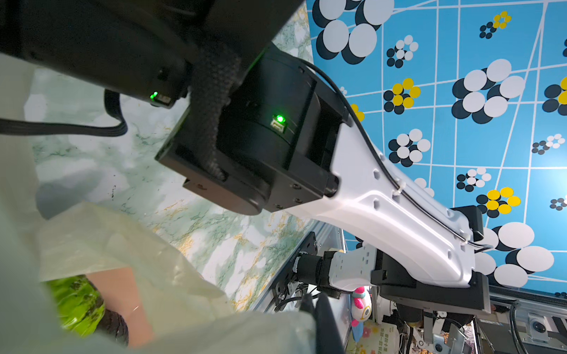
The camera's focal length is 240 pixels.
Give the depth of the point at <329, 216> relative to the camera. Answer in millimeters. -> 156 mm
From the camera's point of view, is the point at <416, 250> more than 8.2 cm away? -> yes
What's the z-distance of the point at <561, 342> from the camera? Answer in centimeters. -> 54.6 cm
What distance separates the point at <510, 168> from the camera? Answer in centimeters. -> 53.2 cm
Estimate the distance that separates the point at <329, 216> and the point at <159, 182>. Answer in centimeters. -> 24.3 cm
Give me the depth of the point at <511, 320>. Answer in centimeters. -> 52.0 cm
